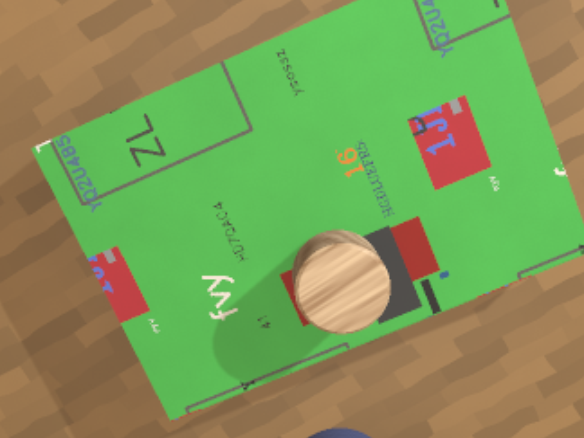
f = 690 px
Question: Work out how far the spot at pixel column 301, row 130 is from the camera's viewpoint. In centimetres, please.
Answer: About 27.6 cm.

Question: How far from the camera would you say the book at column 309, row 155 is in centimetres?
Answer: About 27.9 cm.

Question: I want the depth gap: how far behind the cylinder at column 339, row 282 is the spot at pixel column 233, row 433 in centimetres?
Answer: About 7.1 cm.

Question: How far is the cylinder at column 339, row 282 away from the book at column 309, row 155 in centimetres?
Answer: About 5.2 cm.

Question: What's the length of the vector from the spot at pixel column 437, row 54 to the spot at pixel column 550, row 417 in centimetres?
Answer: About 18.8 cm.

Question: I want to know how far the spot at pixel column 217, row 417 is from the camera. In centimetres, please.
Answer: About 33.5 cm.

